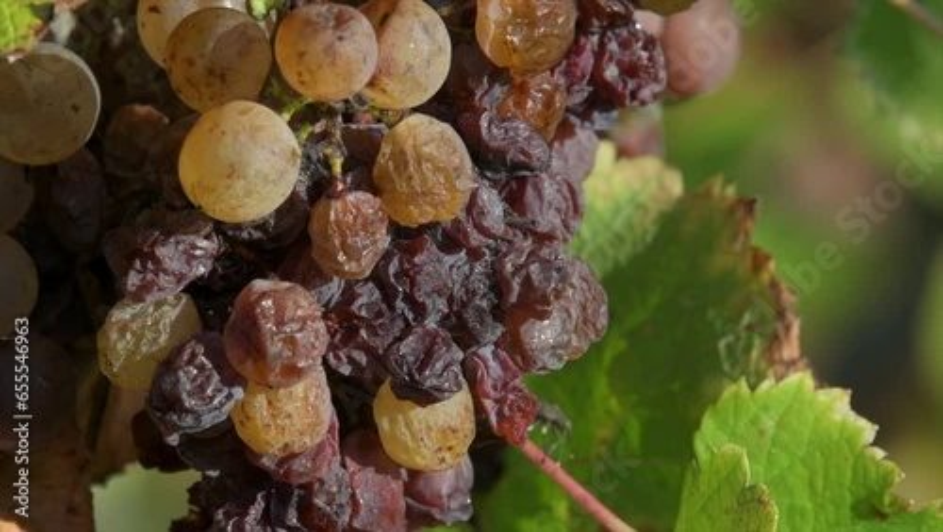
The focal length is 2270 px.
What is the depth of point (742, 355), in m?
0.369
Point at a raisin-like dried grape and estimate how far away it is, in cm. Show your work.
Pixel: (161, 253)
Opposite edges: (112, 270), (215, 234)
Size in pixels = sqrt((215 - 112)^2 + (270 - 234)^2) = 109 px
True size ≈ 1.4 cm
Distance from the camera = focal length * true size / size in pixels = 2270 * 1.4 / 109 = 29.2 cm
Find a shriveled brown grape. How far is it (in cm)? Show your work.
Pixel: (423, 172)
Opposite edges: (419, 114), (427, 221)
Size in pixels = sqrt((427 - 419)^2 + (221 - 114)^2) = 107 px
True size ≈ 1.3 cm
Distance from the camera = focal length * true size / size in pixels = 2270 * 1.3 / 107 = 27.6 cm
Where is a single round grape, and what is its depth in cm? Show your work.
Pixel: (240, 163)
Opposite edges: (187, 197), (289, 129)
Size in pixels = sqrt((289 - 187)^2 + (197 - 129)^2) = 123 px
True size ≈ 1.5 cm
Distance from the camera = focal length * true size / size in pixels = 2270 * 1.5 / 123 = 27.7 cm
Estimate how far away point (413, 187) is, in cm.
28.0
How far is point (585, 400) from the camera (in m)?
0.384
